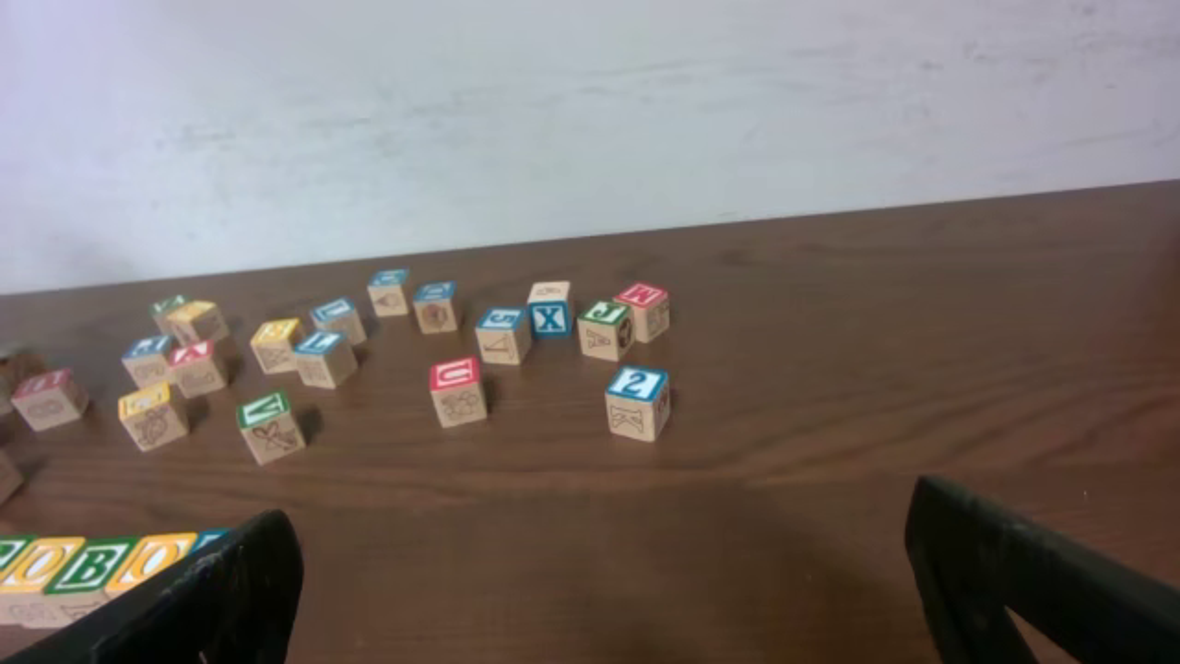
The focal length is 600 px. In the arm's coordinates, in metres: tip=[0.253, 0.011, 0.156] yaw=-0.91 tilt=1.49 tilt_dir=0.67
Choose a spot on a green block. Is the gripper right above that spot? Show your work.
Green block: at (83, 578)
Going straight down, the gripper lands: below the image
Gap right in the image: about -0.248 m
Gap up in the image: about 0.117 m
Image right, in the arm's axes = (cos(yaw), sin(yaw)) = (cos(-0.91), sin(-0.91)) = (0.614, -0.790)
Image up, in the arm's axes = (-sin(yaw), cos(yaw)) = (0.790, 0.614)
Move = gap right * image right + gap up * image up = -0.248 * (0.614, -0.790) + 0.117 * (0.790, 0.614) = (-0.060, 0.268) m
New position = tip + move = (0.253, 0.011) + (-0.060, 0.268) = (0.193, 0.279) m
Length of the move = sqrt((-0.060)^2 + 0.268^2) = 0.275 m
Lined up (within 0.02 m)? 0.275 >= 0.02, so no
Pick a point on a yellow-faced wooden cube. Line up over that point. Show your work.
Yellow-faced wooden cube: at (277, 340)
Going straight down, the gripper lands: below the image
Gap right in the image: about -0.247 m
Gap up in the image: about 0.321 m
Image right, in the arm's axes = (cos(yaw), sin(yaw)) = (cos(-0.91), sin(-0.91)) = (0.614, -0.790)
Image up, in the arm's axes = (-sin(yaw), cos(yaw)) = (0.790, 0.614)
Move = gap right * image right + gap up * image up = -0.247 * (0.614, -0.790) + 0.321 * (0.790, 0.614) = (0.102, 0.392) m
New position = tip + move = (0.253, 0.011) + (0.102, 0.392) = (0.355, 0.403) m
Length of the move = sqrt(0.102^2 + 0.392^2) = 0.405 m
Lined up to begin with (within 0.02 m)? 0.405 >= 0.02, so no
